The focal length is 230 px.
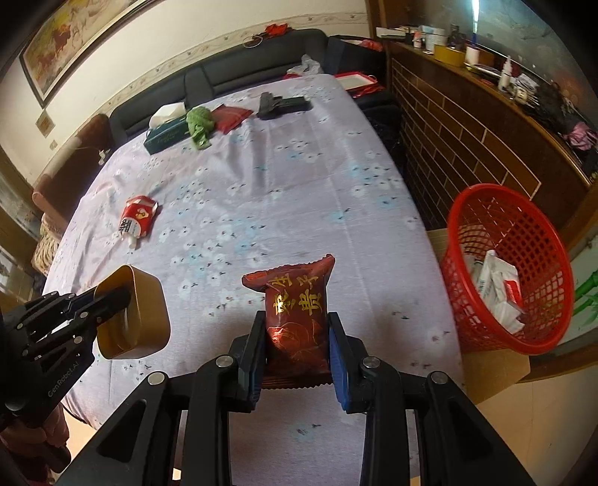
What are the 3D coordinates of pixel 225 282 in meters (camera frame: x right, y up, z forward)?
(-0.079, -0.028, 0.251)

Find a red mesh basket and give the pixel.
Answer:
(512, 262)

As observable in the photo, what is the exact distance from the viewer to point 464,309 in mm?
178

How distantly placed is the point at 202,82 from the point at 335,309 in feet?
5.365

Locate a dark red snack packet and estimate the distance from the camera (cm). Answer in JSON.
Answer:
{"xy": [295, 295], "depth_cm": 10.1}

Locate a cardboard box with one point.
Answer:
[493, 370]

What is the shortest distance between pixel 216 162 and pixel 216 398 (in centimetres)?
40.3

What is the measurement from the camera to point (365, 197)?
0.265 m

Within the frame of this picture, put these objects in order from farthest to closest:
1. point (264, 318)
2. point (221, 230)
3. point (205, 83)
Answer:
point (205, 83) > point (221, 230) > point (264, 318)

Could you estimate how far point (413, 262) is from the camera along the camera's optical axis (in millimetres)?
214

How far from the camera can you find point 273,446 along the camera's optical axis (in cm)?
15.2

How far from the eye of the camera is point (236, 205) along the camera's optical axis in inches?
12.12

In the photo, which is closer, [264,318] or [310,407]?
[264,318]

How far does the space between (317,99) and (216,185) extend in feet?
1.035

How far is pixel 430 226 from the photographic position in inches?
33.76

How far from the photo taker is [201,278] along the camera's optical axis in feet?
0.855

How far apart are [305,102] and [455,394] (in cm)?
52.1

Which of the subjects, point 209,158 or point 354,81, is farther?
point 354,81

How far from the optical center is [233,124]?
1.425ft

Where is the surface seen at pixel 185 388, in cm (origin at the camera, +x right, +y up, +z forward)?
(-3.7, -4.4, 6.1)
